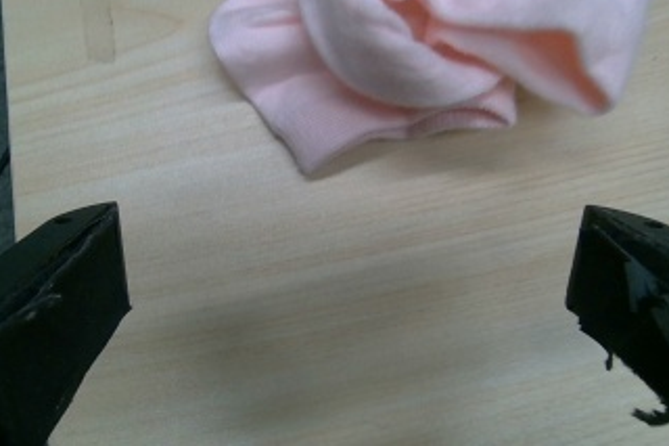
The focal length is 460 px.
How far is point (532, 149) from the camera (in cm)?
13.8
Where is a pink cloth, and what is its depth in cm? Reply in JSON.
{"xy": [446, 38], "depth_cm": 11.0}
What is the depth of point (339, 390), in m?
0.124
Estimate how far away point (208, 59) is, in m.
0.148
